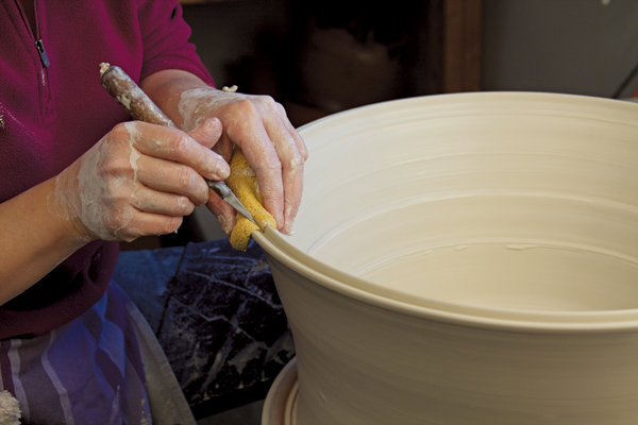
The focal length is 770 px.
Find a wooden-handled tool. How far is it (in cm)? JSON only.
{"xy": [153, 117], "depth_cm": 61.5}
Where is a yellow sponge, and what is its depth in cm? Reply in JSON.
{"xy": [249, 201], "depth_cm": 62.7}
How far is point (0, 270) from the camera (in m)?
0.631
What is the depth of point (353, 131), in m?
0.744
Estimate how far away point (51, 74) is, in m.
0.731
